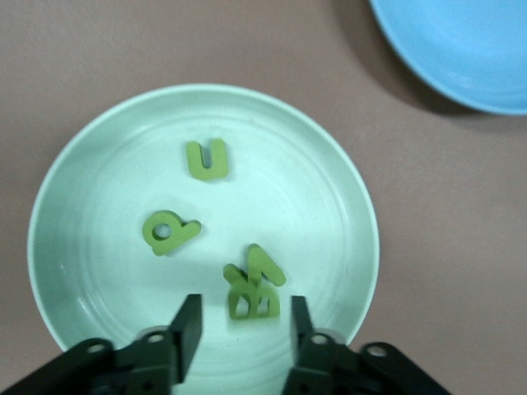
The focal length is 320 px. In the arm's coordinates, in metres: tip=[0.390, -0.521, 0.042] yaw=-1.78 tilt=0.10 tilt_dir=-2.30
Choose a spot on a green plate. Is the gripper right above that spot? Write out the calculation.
Green plate: at (291, 197)
Where the gripper would land: (244, 293)
Error right in the image ≈ 0.031 m
Error up in the image ≈ 0.060 m
Image right, in the arm's axes = (cos(yaw), sin(yaw)) = (cos(-1.78), sin(-1.78)) = (-0.208, -0.978)
Image up, in the arm's axes = (-sin(yaw), cos(yaw)) = (0.978, -0.208)
Move = error right · image right + error up · image up = 0.031 · (-0.208, -0.978) + 0.060 · (0.978, -0.208) = (0.052, -0.043) m
New position = tip + move = (0.390, -0.521) + (0.052, -0.043) = (0.442, -0.564) m
Distance to move = √(0.052² + (-0.043)²) = 0.067 m
Lined up (within 0.02 m)? 0.067 ≥ 0.02, so no
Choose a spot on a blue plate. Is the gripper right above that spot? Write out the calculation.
Blue plate: at (465, 45)
Where the gripper would land: (244, 293)
Error right in the image ≈ 0.141 m
Error up in the image ≈ 0.151 m
Image right, in the arm's axes = (cos(yaw), sin(yaw)) = (cos(-1.78), sin(-1.78)) = (-0.208, -0.978)
Image up, in the arm's axes = (-sin(yaw), cos(yaw)) = (0.978, -0.208)
Move = error right · image right + error up · image up = 0.141 · (-0.208, -0.978) + 0.151 · (0.978, -0.208) = (0.118, -0.169) m
New position = tip + move = (0.390, -0.521) + (0.118, -0.169) = (0.508, -0.690) m
Distance to move = √(0.118² + (-0.169)²) = 0.206 m
Lined up (within 0.02 m)? 0.206 ≥ 0.02, so no
